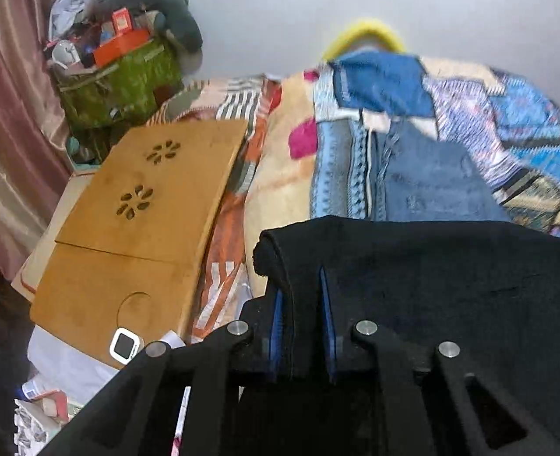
What's the depth to the point at (374, 19)?
Answer: Approx. 36.5 in
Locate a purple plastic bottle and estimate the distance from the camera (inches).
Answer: I can't find the purple plastic bottle in this picture.
Locate the wooden lap table and estimate the distance from the camera (inches).
Answer: (149, 229), 15.2 in
